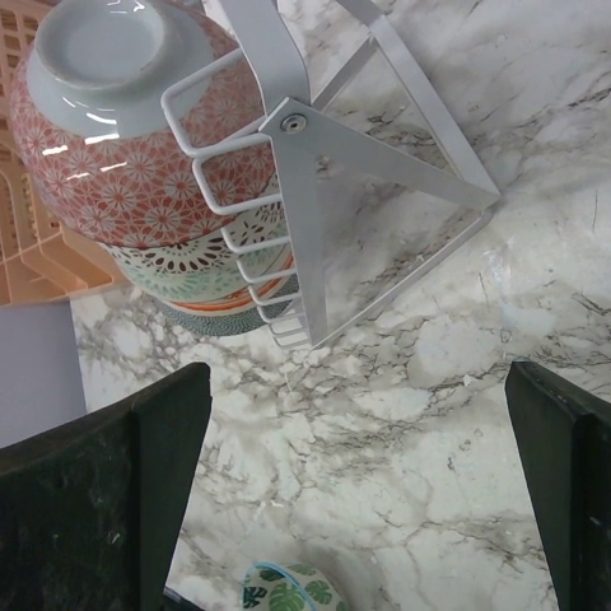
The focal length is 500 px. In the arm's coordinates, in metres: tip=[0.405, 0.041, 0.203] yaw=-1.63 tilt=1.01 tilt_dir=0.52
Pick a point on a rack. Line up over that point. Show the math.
Rack: pixel (301, 134)
Where the gripper would land: (576, 316)
Offset right in the picture ≈ -0.021 m
Offset up in the picture ≈ 0.072 m
Picture right, in the arm's axes = (cos(yaw), sin(yaw)) = (cos(-1.63), sin(-1.63)) = (-0.059, -0.998)
Picture up, in the arm's axes = (-sin(yaw), cos(yaw)) = (0.998, -0.059)
Move = offset right × picture right + offset up × picture up = -0.021 × (-0.059, -0.998) + 0.072 × (0.998, -0.059) = (0.073, 0.017) m
Goal = tip + move = (0.405, 0.041) + (0.073, 0.017) = (0.478, 0.058) m
Distance to move = √(0.073² + 0.017²) = 0.075 m
Lined up before the move (within 0.02 m)? 0.075 ≥ 0.02, so no
